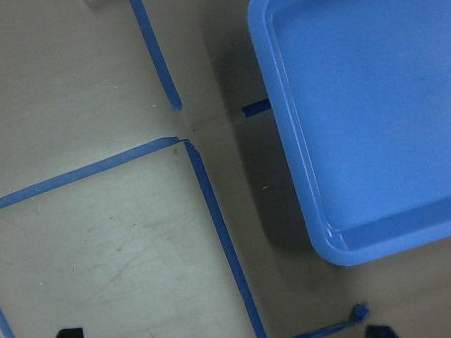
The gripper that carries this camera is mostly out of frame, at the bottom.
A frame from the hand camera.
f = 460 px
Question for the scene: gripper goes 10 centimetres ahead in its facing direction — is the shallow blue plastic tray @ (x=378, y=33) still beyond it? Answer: Yes
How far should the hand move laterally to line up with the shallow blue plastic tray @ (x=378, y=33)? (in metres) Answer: 0.152 to the right
